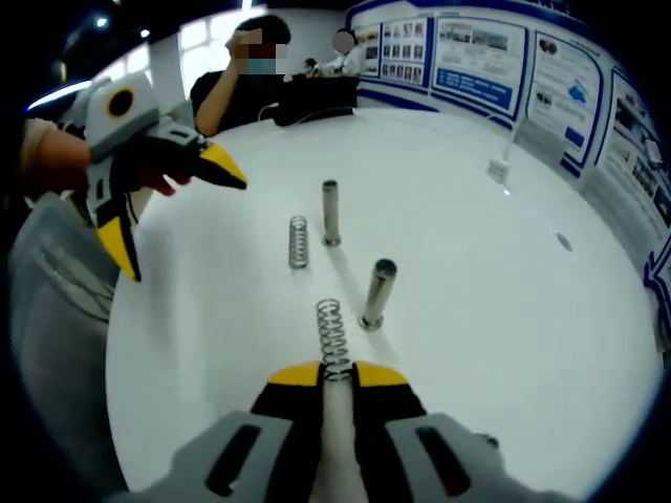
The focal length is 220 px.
(1) In the real world, how wide is the spring at (337, 361)? Tell me briefly.
Solution: For the spring at (337, 361), the width is 1.7 centimetres.
(2) From this vantage point, how far off is the metal pin at (329, 188)? Tell me briefly.
Solution: In camera coordinates, the metal pin at (329, 188) has a depth of 14.9 centimetres.
(3) distance from the metal pin at (329, 188) to the spring at (337, 361)? Tell me briefly.
Solution: The metal pin at (329, 188) and the spring at (337, 361) are 11.5 centimetres apart.
(4) From this vantage point, how far off is the spring at (337, 361)? Tell me briefly.
Solution: Relative to the camera, the spring at (337, 361) sits at a depth of 12.6 centimetres.
